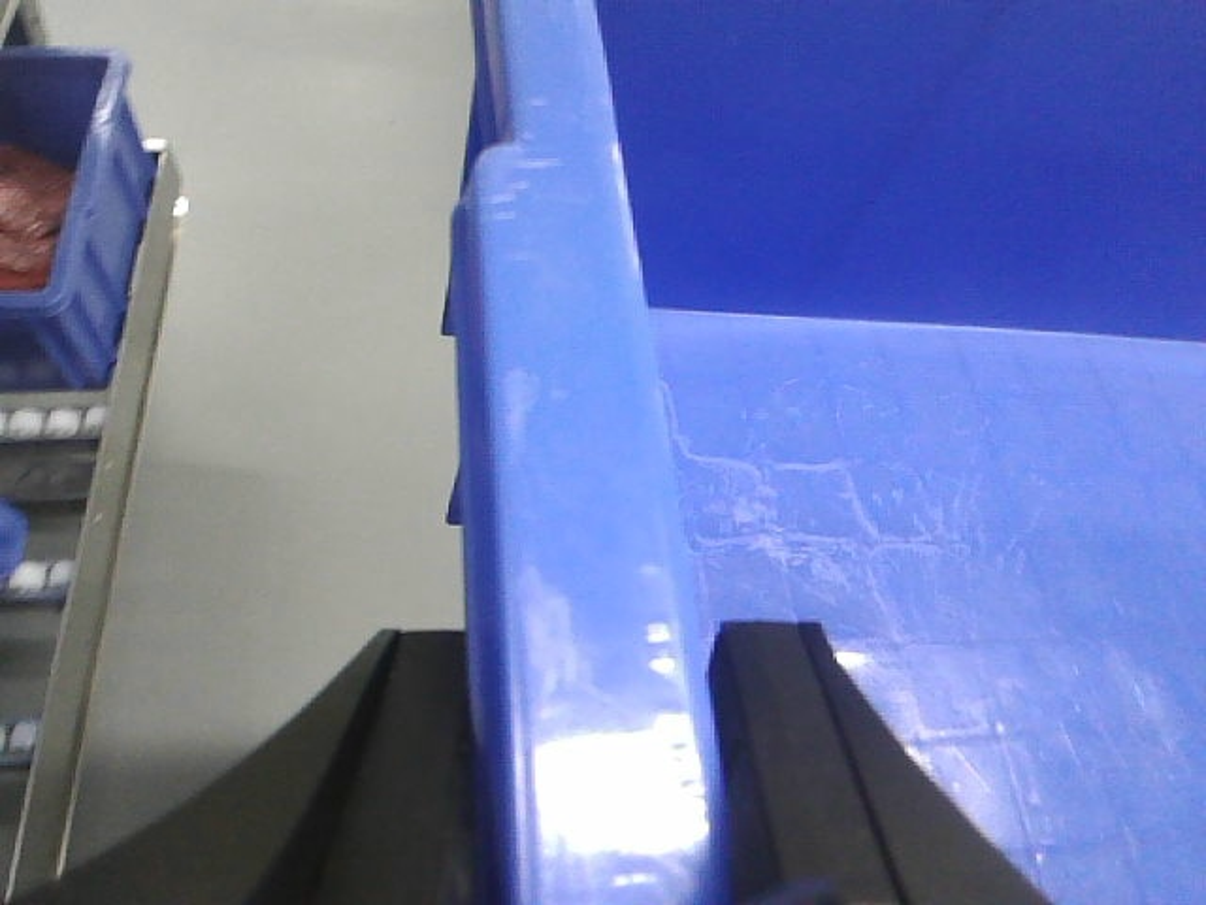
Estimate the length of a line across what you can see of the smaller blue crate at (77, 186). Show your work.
Real size ≈ 37.1 cm
Edge pixels: (77, 49), (77, 387)
Apparent size = 387 - 49 = 338 px
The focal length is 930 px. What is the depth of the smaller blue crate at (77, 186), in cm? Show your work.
Distance = focal length * real size / apparent size = 930 * 37.1 / 338 = 102.1 cm
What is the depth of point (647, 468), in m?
0.103
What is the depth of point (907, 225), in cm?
27.9
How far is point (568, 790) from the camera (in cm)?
8.1
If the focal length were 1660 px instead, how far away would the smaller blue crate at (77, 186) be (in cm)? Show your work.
Distance = focal length * real size / apparent size = 1660 * 37.1 / 338 = 182.2 cm
